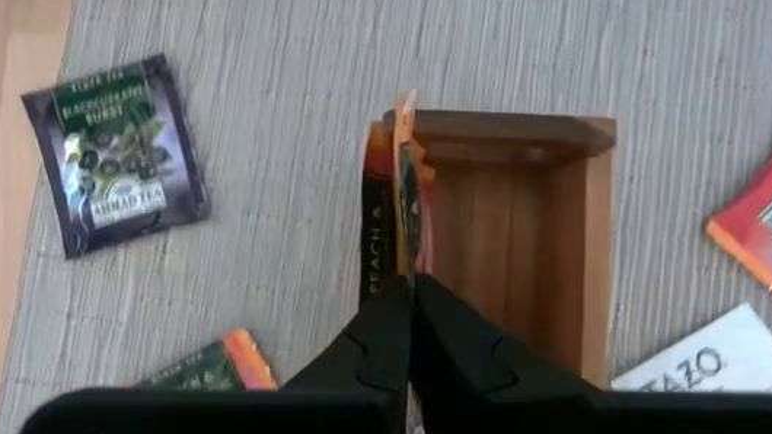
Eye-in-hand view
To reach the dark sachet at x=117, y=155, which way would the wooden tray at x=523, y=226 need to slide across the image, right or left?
left

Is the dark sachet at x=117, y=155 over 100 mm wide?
no

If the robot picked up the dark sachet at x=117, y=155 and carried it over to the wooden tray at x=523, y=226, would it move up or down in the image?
down

